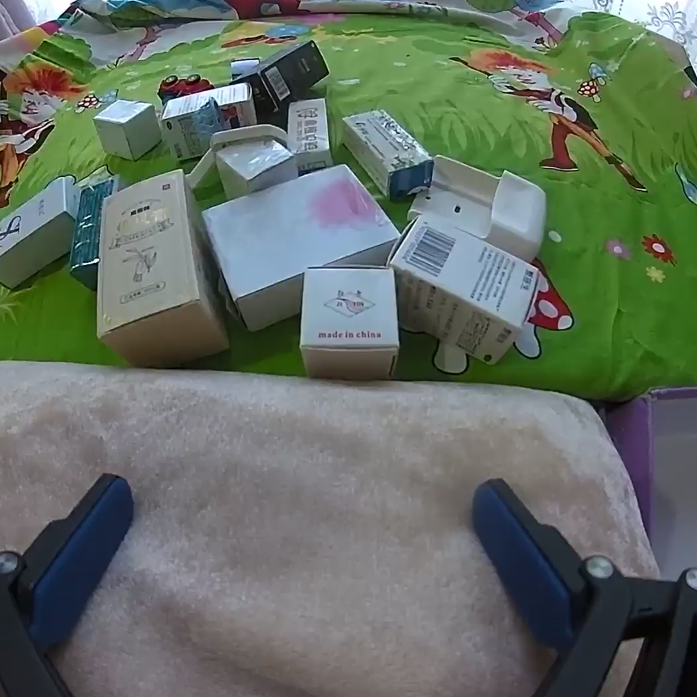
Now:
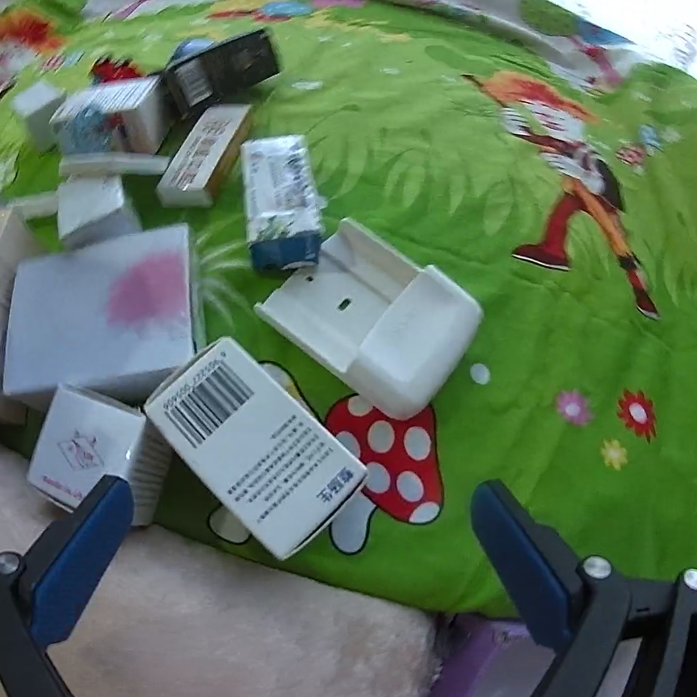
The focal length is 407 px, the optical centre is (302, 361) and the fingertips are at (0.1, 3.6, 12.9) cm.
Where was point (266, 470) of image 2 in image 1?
[486, 279]
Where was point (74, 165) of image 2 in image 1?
[229, 134]
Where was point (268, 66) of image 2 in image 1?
[321, 69]
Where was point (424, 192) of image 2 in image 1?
[469, 138]
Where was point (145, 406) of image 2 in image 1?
[389, 261]
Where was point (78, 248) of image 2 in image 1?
[258, 190]
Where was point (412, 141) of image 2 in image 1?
[444, 108]
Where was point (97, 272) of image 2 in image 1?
[289, 199]
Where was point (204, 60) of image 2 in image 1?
[279, 67]
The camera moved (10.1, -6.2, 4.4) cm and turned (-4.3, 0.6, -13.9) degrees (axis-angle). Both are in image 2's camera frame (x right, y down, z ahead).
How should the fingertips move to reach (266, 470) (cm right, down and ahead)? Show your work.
Same point in image 1: (486, 279)
Lens distortion: too large to triangulate
Depth by eye ≈ 12.3 cm
Right of the camera = (x - centre x) × depth / focal length = (266 - 302) × 12.3 / 407 = -1.1 cm
Down from the camera = (y - centre y) × depth / focal length = (470 - 361) × 12.3 / 407 = 3.3 cm
From the fingertips = (right, down, depth) - fingertips = (-1.1, 3.3, 12.3) - (0.1, 3.6, 12.9) = (-1.2, -0.3, -0.6) cm
Would closing now pinch that exact spot? yes
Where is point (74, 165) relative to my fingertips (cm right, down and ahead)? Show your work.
Same point in image 1: (229, 134)
Lens distortion: too large to triangulate
Depth by eye ≈ 15.9 cm
Right of the camera ≈ -11.1 cm
Down from the camera ≈ -9.6 cm
From the fingertips = (right, down, depth) - fingertips = (-11.1, -9.6, 15.9) - (0.1, 3.6, 12.9) = (-11.2, -13.2, 3.0) cm
Would closing now pinch that exact spot? no
